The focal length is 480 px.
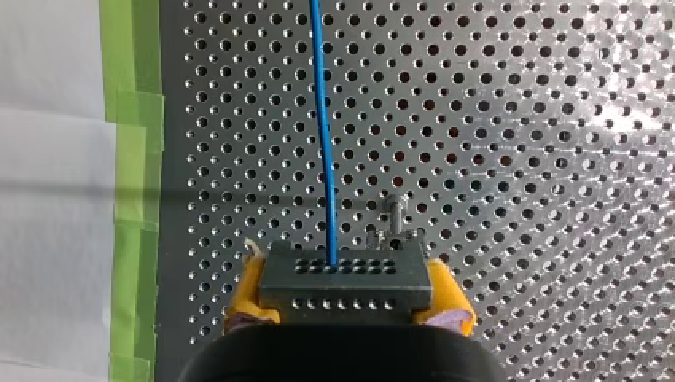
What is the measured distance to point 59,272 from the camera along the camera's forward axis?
1.430 ft

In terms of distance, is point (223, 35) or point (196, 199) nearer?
point (223, 35)

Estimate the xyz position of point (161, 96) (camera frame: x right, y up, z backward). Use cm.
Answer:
(-14.4, 8.8, -38.9)

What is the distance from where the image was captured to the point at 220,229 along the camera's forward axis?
403 mm

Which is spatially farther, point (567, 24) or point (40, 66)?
point (40, 66)

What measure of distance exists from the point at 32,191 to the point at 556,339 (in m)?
0.462

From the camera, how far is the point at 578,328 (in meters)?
0.383

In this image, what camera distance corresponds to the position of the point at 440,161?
1.219ft

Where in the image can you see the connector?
[346,279]

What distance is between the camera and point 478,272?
385 mm

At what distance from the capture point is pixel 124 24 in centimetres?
38.3

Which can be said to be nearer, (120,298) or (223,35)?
(223,35)

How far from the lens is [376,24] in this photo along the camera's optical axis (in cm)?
36.1

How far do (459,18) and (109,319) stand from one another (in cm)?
38.8

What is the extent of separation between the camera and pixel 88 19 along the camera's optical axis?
38.6 centimetres

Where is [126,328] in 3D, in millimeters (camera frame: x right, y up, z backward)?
(-190, -111, -430)

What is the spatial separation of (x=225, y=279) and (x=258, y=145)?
4.66 inches

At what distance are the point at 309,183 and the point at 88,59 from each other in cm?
20.7
